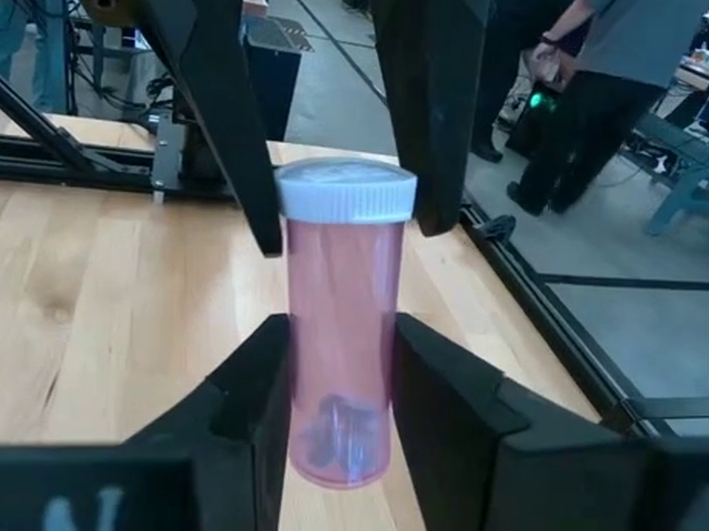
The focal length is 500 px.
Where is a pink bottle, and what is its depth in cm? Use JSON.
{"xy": [349, 195], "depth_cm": 8.7}
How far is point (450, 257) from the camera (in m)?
0.64
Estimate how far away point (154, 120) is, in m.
0.72
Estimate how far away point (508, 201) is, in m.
2.91
